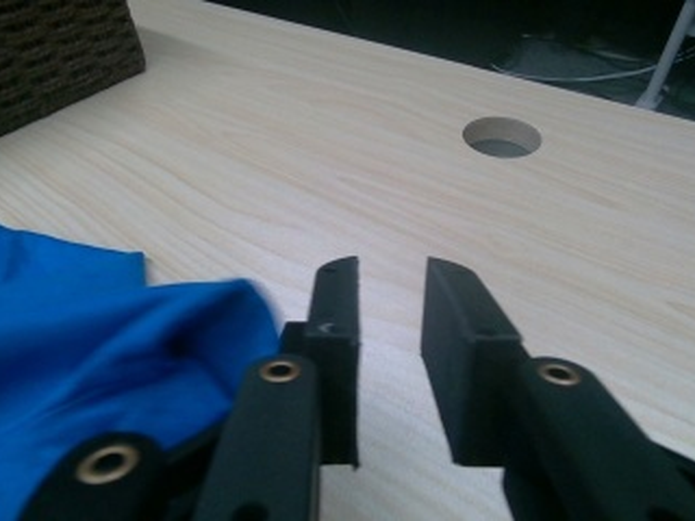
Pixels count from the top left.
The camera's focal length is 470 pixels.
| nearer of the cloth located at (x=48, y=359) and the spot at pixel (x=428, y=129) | the cloth located at (x=48, y=359) |
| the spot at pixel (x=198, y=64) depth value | 40.6 cm |
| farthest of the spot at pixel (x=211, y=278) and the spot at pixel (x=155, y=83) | the spot at pixel (x=155, y=83) |
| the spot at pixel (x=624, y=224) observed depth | 24.5 cm |
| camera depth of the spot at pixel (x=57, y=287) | 22.2 cm |
